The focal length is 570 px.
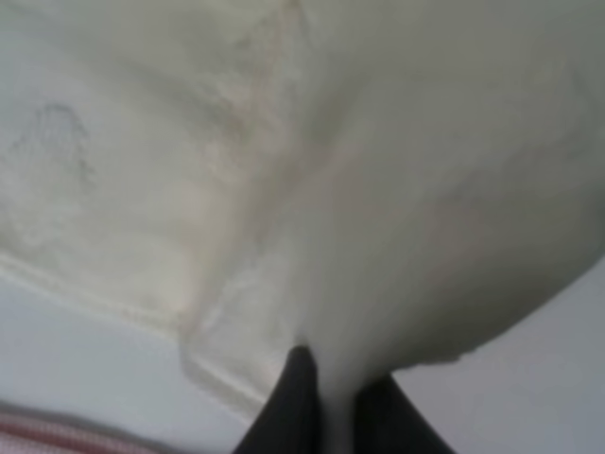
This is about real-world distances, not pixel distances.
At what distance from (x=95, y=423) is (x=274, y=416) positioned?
12.0 centimetres

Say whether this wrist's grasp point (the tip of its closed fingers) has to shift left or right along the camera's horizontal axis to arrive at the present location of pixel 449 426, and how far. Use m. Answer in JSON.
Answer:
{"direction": "right", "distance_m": 0.047}

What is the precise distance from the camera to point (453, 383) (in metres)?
0.201

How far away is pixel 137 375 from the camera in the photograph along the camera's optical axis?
186mm

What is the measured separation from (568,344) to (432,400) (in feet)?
0.171

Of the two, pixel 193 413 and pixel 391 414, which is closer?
pixel 391 414

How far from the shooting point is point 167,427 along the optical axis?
0.631ft

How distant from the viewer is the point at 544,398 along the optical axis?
0.686 feet

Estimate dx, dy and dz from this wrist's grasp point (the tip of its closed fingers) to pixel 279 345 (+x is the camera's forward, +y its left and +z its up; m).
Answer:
(0.051, 0.012, -0.005)

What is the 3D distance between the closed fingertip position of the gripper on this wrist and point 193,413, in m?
0.082

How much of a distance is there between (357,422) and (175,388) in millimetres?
101

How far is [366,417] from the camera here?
0.315 feet

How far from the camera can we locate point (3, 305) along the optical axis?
181mm

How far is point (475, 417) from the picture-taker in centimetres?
20.8

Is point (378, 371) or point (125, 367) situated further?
point (125, 367)

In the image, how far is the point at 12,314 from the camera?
18.2 centimetres

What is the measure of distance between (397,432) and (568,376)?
148 millimetres

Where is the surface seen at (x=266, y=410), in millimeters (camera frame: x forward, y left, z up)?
(94, 7, -29)

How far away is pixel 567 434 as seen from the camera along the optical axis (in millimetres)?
213

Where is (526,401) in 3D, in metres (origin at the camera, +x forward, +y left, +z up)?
(0.208, -0.078, -0.061)

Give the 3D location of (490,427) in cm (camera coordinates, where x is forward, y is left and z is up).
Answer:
(20.9, -6.6, -7.1)

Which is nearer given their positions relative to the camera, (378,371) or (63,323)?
(378,371)

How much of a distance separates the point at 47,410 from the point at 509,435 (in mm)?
159

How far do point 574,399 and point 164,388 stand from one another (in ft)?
0.476

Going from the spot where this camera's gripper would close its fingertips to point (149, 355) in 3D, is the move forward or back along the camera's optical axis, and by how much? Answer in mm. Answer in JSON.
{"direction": "forward", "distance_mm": 59}
